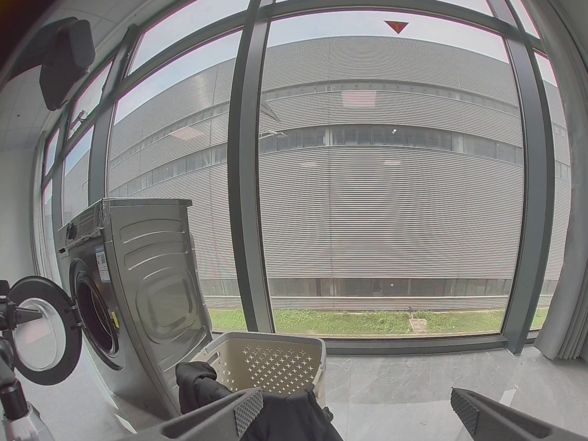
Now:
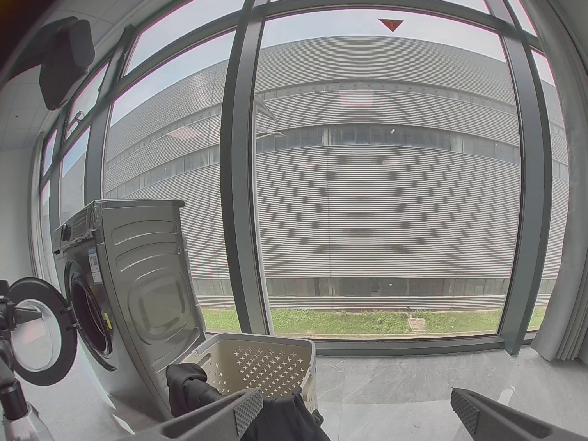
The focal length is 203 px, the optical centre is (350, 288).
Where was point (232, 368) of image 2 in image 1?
[241, 367]
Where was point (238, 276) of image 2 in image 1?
[245, 276]
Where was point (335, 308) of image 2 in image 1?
[337, 308]
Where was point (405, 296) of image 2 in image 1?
[407, 296]
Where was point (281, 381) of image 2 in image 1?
[290, 379]
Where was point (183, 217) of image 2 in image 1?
[189, 216]
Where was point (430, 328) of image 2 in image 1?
[432, 328]
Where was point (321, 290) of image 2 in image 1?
[322, 290]
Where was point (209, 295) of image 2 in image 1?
[211, 295]
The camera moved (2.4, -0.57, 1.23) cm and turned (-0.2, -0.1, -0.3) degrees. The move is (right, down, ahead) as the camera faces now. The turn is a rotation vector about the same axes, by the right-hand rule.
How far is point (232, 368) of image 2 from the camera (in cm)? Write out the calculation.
In image 1: (241, 367)
Lens distortion: too large to triangulate
Estimated depth ≈ 64.8 cm
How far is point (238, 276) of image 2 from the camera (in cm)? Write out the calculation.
In image 1: (245, 276)
Lens distortion: too large to triangulate
Estimated depth ≈ 87.1 cm
